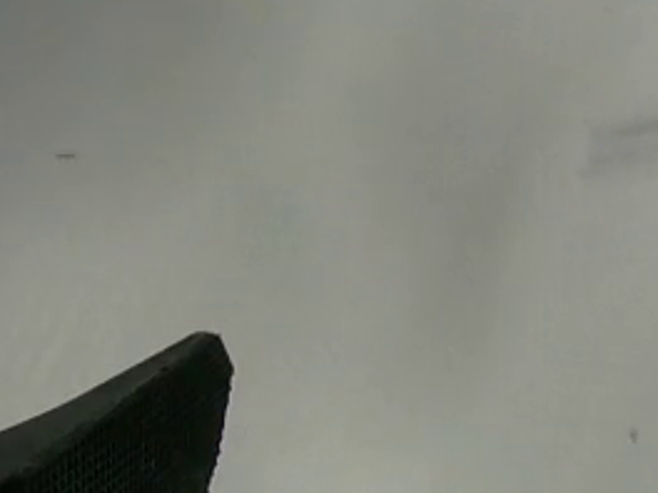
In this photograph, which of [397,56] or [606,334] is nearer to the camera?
[397,56]

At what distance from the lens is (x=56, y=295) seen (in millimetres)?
223

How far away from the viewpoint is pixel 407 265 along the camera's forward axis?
259 millimetres

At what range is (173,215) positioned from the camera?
22.9cm

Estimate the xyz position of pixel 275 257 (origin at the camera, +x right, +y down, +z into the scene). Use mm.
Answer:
(-12, 3, 243)

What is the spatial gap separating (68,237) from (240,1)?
63 millimetres

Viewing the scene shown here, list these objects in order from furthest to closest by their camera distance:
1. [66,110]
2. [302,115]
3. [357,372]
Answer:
[357,372], [302,115], [66,110]

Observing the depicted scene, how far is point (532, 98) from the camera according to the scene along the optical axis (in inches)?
10.37

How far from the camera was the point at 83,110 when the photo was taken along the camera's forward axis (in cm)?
21.6

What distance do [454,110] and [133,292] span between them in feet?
0.30

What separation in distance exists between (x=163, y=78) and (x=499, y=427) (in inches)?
5.56

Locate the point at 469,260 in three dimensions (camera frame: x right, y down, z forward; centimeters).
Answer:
(3.9, 0.4, 26.7)

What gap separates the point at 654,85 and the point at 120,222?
158mm

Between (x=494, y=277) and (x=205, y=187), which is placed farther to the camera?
(x=494, y=277)

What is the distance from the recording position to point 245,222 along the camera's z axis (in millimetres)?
237

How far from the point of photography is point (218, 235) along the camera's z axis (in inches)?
9.24

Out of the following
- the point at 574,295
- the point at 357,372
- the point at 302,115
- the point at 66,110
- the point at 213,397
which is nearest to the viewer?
the point at 213,397

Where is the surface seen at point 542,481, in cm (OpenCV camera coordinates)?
(6.6, 7.4, 30.1)

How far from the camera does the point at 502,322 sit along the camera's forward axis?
27.8 centimetres

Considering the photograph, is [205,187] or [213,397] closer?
[213,397]

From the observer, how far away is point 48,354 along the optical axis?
0.739 feet

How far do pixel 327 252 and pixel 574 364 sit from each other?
0.312 feet

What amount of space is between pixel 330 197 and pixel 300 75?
3.1cm
